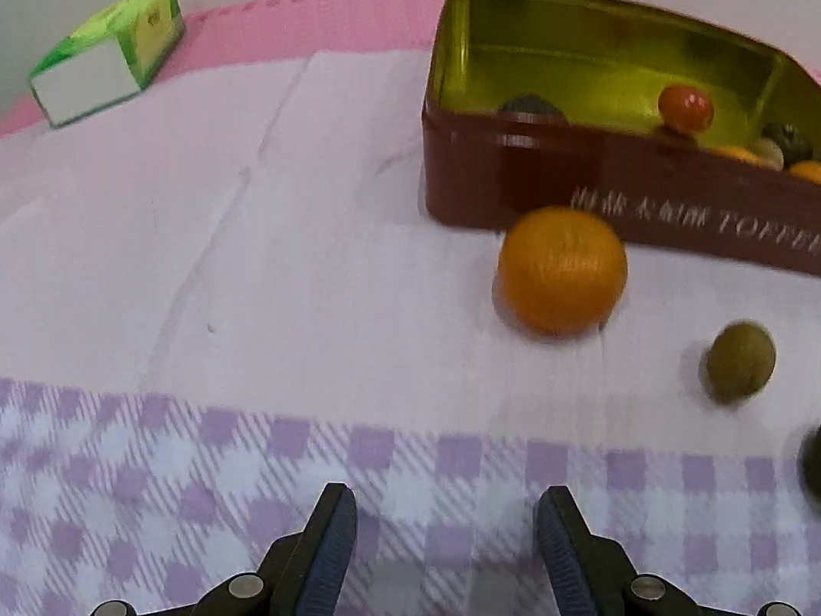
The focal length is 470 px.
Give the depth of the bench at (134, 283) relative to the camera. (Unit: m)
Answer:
about 0.162 m
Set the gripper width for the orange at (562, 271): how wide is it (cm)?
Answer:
about 4.0 cm
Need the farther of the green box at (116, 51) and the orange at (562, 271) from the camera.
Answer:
the green box
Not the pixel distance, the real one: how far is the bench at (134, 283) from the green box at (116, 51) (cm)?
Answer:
about 22.2 cm
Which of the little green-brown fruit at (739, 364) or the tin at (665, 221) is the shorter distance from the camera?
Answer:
the little green-brown fruit
